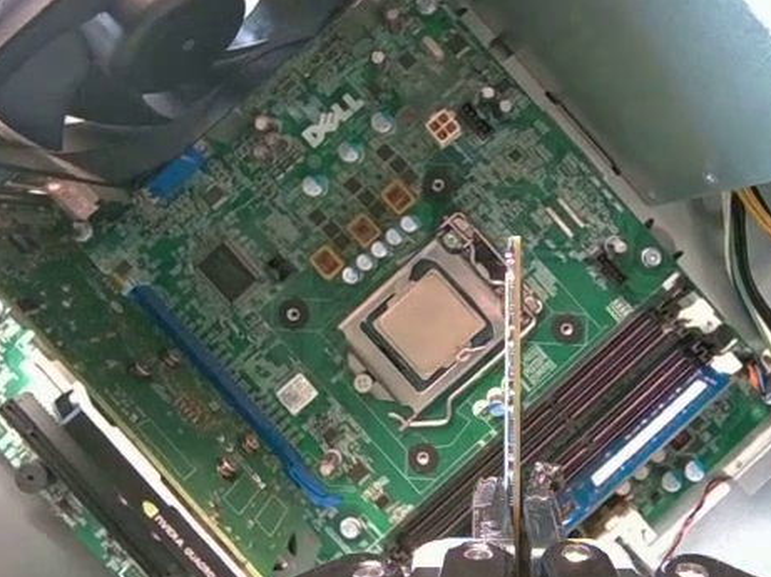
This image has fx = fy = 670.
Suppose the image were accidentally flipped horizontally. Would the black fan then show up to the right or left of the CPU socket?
right
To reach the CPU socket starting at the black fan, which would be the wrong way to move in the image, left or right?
left
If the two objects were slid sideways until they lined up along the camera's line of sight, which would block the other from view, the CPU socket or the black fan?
the black fan
